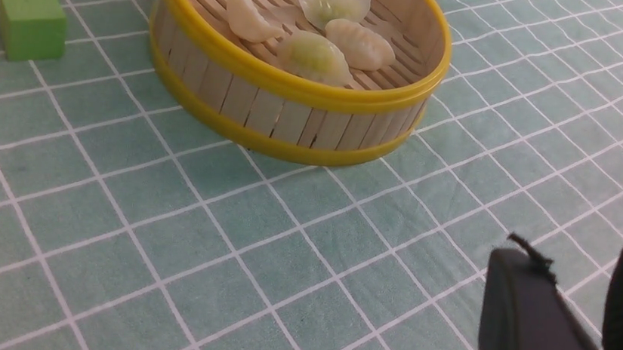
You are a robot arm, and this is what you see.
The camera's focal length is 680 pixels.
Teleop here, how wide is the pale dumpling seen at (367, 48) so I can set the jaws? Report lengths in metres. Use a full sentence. A grasp on the pale dumpling seen at (367, 48) requires a jaw opening of about 0.030 metres.
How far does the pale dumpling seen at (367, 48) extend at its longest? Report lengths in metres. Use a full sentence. In real life, the pale dumpling seen at (367, 48) is about 0.056 metres long.
